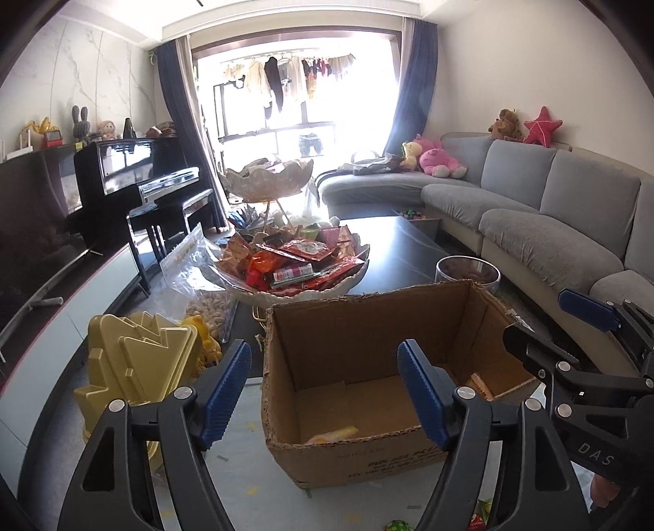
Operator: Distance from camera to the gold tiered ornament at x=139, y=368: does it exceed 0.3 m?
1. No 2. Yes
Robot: 1
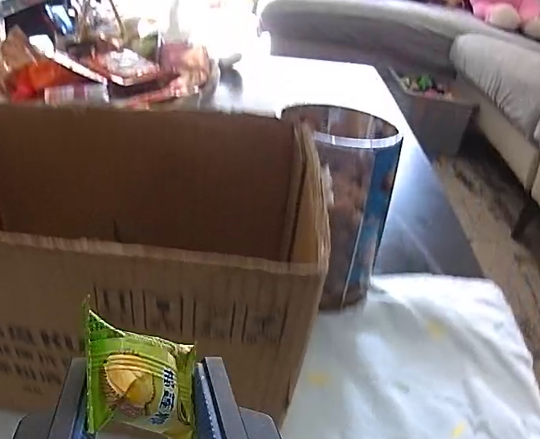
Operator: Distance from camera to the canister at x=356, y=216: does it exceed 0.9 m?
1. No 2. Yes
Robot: 1
